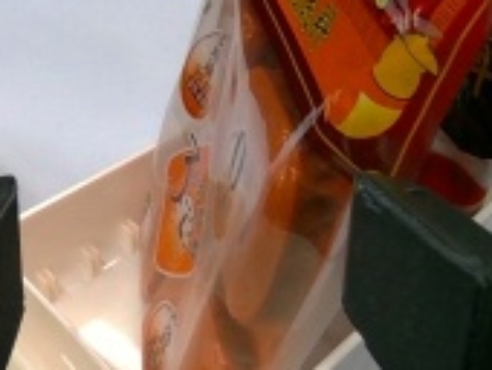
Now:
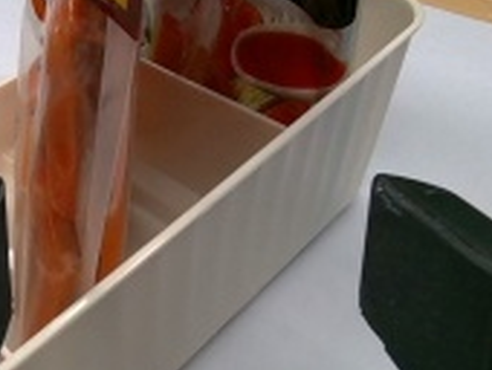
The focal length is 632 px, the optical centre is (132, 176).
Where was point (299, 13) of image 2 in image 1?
[441, 135]
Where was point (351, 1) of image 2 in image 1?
out of view
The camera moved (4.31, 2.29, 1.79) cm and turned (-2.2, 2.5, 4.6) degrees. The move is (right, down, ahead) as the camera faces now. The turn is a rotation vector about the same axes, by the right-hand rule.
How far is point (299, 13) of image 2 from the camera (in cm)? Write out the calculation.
In image 1: (441, 135)
Lens distortion: small
Corrected for the turn = (441, 135) rotated by (2.2, -2.5, -4.6) degrees = (404, 88)
Shift in x = 404 - 299 = 105 px
Pixels from centre = 404 - 132 = 272 px
Depth = (focal length * move right - pixels from centre * move ahead) / shift = (632 * 4.31 - 272 * 1.79) / 105 = (2723.92 - 486.88) / 105 = 2237.04 / 105 = 21.3 cm
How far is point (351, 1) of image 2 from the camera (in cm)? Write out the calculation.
In image 1: out of view, so can't triangulate
Depth by eye ~ 19.0 cm
